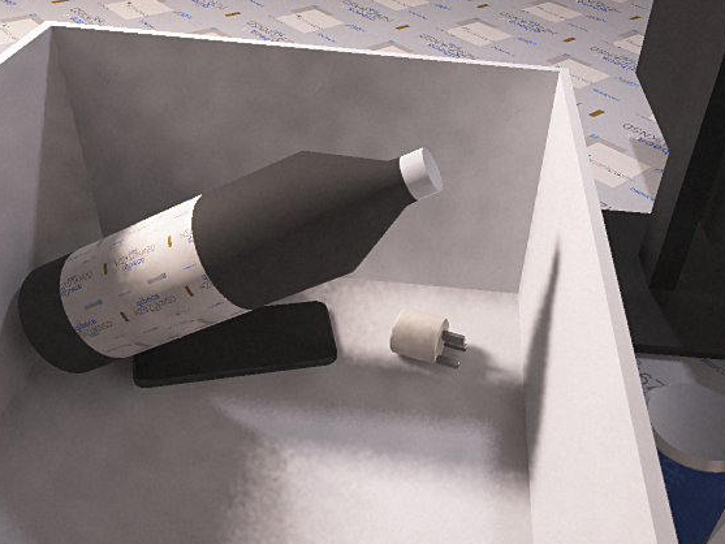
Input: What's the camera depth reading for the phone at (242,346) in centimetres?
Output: approx. 61.6 centimeters
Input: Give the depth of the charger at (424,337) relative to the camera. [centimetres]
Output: approx. 59.4 centimeters
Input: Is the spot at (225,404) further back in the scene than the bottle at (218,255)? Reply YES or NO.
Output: YES
